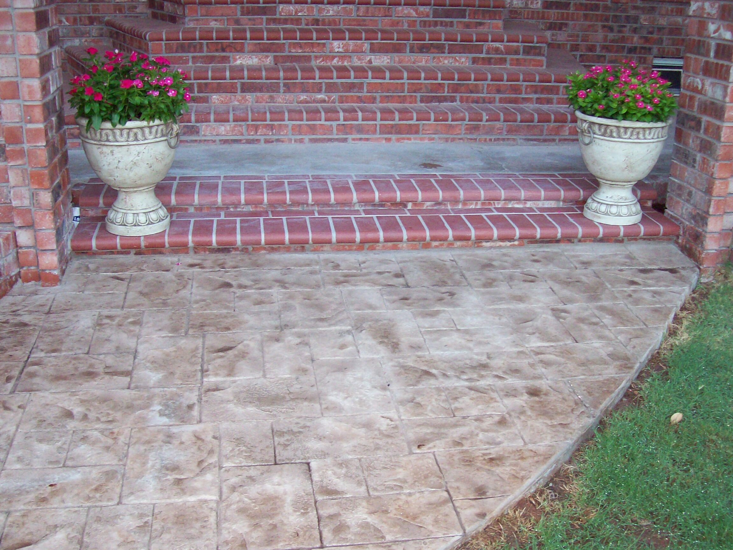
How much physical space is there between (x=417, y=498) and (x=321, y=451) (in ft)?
1.27

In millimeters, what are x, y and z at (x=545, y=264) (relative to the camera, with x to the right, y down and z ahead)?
(952, -56, 4018)

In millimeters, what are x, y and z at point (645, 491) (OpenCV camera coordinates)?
(870, 676, 2339)

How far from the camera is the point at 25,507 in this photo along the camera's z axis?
2.23 metres

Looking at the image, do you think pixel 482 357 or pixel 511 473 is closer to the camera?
pixel 511 473

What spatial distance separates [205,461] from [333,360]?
0.77 metres

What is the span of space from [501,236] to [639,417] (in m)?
1.66

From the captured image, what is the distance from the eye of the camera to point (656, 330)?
3.35 metres

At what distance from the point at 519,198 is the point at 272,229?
151cm

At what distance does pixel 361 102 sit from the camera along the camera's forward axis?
5.73 m

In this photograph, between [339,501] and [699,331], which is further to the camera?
[699,331]

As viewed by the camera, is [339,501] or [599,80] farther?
[599,80]

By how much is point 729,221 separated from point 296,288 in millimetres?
2298

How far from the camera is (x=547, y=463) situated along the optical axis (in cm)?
247

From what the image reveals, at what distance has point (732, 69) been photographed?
370 centimetres

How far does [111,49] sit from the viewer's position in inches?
268

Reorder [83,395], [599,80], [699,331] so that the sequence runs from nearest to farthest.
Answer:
[83,395], [699,331], [599,80]

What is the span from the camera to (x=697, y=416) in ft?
8.97

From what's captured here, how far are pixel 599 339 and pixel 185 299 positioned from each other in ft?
6.18

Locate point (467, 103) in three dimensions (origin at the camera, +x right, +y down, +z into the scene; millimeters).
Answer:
(773, -1312, 5811)

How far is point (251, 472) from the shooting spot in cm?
240

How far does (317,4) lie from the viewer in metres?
5.98

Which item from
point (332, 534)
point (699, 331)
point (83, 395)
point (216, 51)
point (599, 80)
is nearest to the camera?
point (332, 534)
